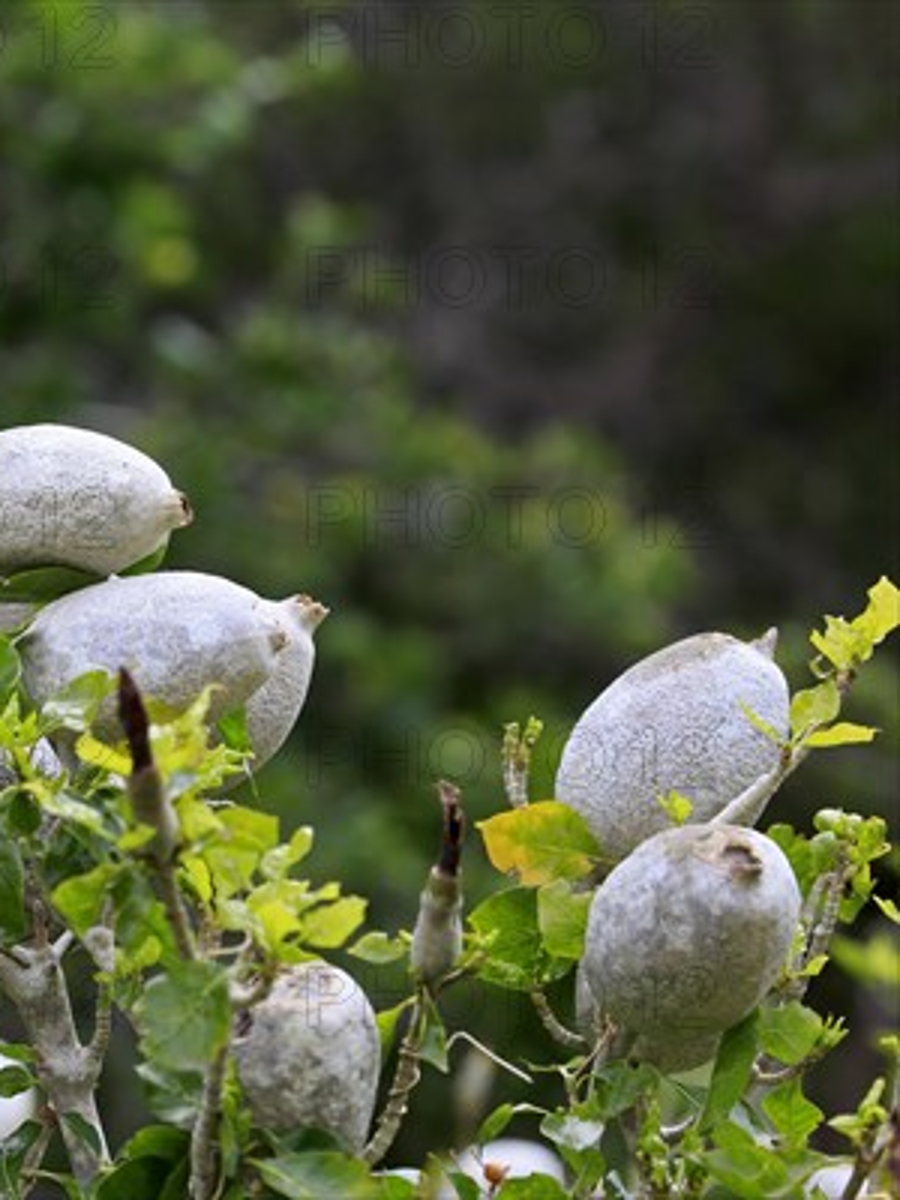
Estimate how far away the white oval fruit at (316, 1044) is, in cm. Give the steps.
Edges: (337, 967), (338, 1146)
Actual span ≈ 4.8 cm
Apparent span = sqrt((338 - 337)^2 + (1146 - 967)^2) = 179 px
Focal length ≈ 8540 px
Distance from the camera = focal length * actual span / apparent span = 8540 * 4.8 / 179 = 229.0 cm
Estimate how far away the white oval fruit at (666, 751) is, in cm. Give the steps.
Edges: (563, 803), (775, 632)
Actual span ≈ 7.5 cm
Apparent span = sqrt((775 - 563)^2 + (803 - 632)^2) = 272 px
Distance from the camera = focal length * actual span / apparent span = 8540 * 7.5 / 272 = 235.5 cm
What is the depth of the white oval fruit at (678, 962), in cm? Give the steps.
Edges: (686, 824), (686, 1070)
Actual span ≈ 6.6 cm
Apparent span = 1070 - 824 = 246 px
Distance from the camera = focal length * actual span / apparent span = 8540 * 6.6 / 246 = 229.1 cm
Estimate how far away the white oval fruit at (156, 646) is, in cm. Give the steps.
Edges: (22, 638), (285, 638)
Actual span ≈ 7.1 cm
Apparent span = 285 - 22 = 263 px
Distance from the camera = focal length * actual span / apparent span = 8540 * 7.1 / 263 = 230.5 cm
